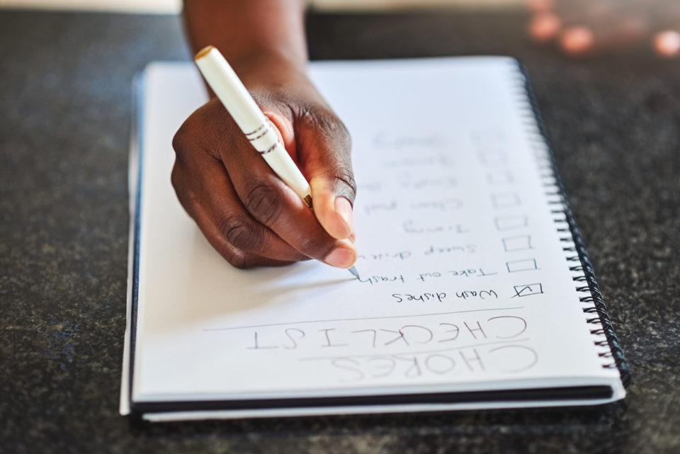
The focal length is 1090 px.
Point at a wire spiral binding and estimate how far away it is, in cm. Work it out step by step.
Pixel: (569, 233)
Opposite edges: (512, 63), (625, 386)
Size in pixels = sqrt((625 - 512)**2 + (386 - 63)**2) = 342 px
Physical size ~ 17.2 cm
Depth = focal length * physical size / size in pixels = 1090 * 17.2 / 342 = 54.8 cm
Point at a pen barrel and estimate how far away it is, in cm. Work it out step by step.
Pixel: (251, 120)
Opposite edges: (202, 50), (311, 206)
Size in pixels = sqrt((311 - 202)**2 + (206 - 50)**2) = 190 px
Physical size ~ 8.5 cm
Depth = focal length * physical size / size in pixels = 1090 * 8.5 / 190 = 48.8 cm
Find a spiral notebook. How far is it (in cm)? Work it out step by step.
Pixel: (418, 265)
Opposite edges: (128, 301), (581, 241)
Size in pixels = sqrt((581 - 128)**2 + (301 - 241)**2) = 457 px
Physical size ~ 21.9 cm
Depth = focal length * physical size / size in pixels = 1090 * 21.9 / 457 = 52.2 cm
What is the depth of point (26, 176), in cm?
60.1
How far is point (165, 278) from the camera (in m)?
0.53
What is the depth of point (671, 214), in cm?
59.3
